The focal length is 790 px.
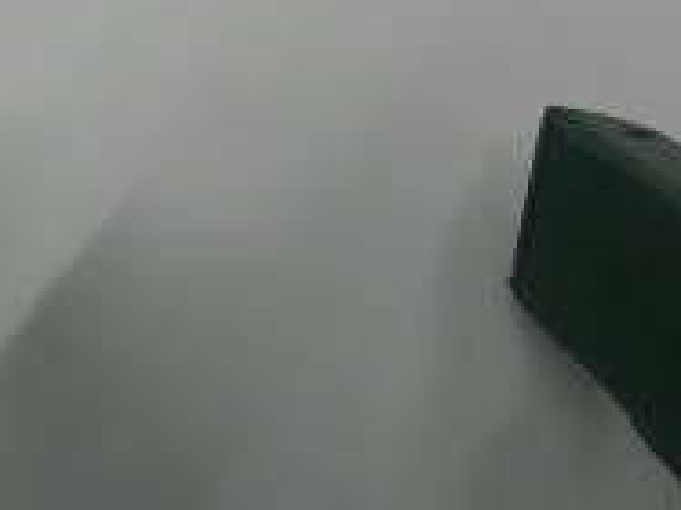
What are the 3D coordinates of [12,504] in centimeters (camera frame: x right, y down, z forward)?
(-4.2, 3.3, 9.9)

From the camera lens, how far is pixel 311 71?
0.12 m

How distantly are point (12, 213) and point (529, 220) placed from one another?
2.90 inches

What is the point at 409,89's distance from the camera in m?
0.12

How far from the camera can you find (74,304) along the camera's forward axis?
110mm

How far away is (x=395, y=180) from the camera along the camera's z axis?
0.387ft

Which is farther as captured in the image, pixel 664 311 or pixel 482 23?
pixel 482 23

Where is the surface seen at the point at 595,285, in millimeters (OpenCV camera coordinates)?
(26, 3, 92)

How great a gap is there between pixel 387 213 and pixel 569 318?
2.9cm

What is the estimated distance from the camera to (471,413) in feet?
0.35

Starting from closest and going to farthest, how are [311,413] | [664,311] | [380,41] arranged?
[664,311], [311,413], [380,41]

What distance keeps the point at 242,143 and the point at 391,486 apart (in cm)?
5.3

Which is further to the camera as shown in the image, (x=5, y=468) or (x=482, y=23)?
(x=482, y=23)

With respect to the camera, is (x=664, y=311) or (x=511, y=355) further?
(x=511, y=355)

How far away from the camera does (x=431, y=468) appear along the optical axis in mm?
103

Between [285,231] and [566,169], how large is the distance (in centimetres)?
3.9

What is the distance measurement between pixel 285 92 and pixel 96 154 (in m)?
0.03

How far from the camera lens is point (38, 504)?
10.0 cm

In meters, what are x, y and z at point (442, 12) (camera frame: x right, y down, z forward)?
(0.016, -0.039, 0.130)

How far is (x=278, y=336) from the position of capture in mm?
109

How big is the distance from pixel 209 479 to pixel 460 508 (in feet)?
0.10

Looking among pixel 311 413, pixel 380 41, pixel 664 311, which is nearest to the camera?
pixel 664 311

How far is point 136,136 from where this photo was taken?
0.12 metres
